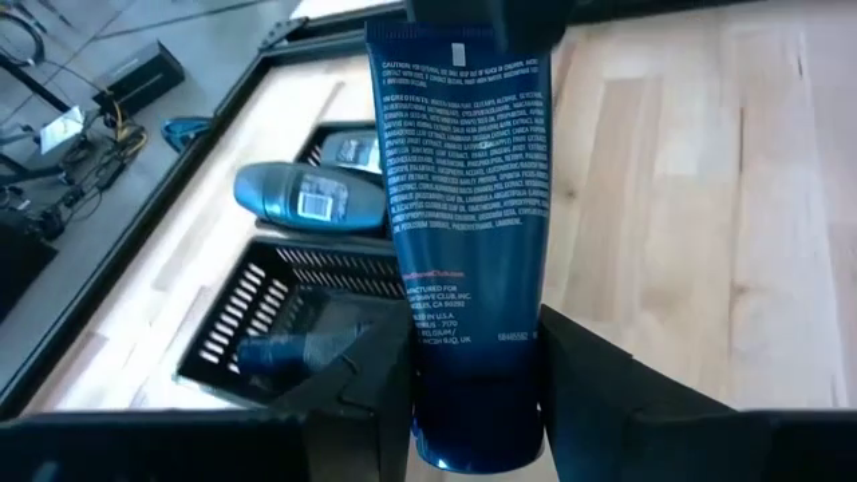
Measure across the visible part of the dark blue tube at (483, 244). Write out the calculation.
Real size ≈ 3.1 cm
Edges: (395, 251), (545, 240)
Size in pixels = √((545 − 395)² + (251 − 240)²) = 150 px
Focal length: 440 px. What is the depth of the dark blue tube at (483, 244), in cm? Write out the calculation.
Depth = focal length × real size ÷ size in pixels = 440 × 3.1 ÷ 150 = 9.1 cm
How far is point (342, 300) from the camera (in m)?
0.33
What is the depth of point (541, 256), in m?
0.09
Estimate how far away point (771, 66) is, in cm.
31.9
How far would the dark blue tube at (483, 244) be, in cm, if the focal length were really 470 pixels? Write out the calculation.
Depth = focal length × real size ÷ size in pixels = 470 × 3.1 ÷ 150 = 9.7 cm
